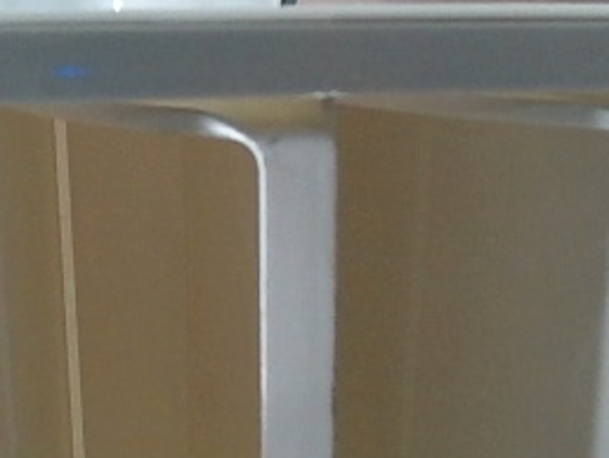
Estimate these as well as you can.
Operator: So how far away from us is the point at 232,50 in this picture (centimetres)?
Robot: about 12.7cm
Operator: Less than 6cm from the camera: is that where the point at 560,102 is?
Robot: nope
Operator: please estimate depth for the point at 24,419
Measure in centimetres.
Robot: about 23.3cm
